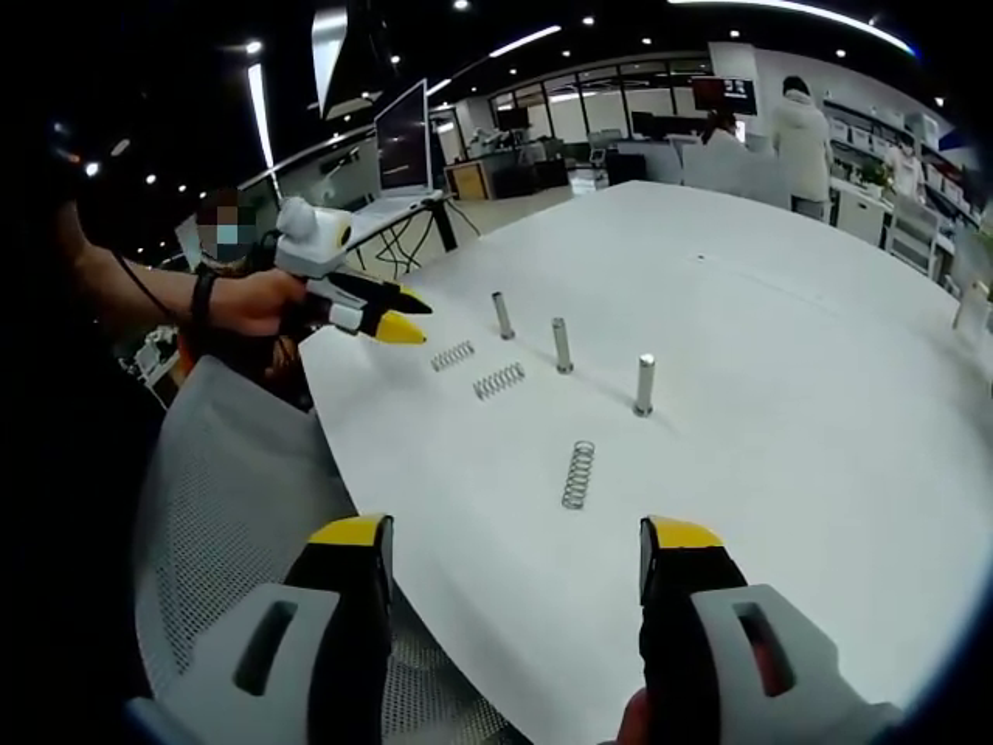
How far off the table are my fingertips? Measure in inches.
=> approximately 3.6 inches
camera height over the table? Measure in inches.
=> approximately 8.6 inches
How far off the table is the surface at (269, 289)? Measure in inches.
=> approximately 6.7 inches
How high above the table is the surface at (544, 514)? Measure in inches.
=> approximately 0.0 inches
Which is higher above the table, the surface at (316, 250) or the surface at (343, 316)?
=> the surface at (316, 250)
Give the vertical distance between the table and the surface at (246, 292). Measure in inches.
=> approximately 7.1 inches
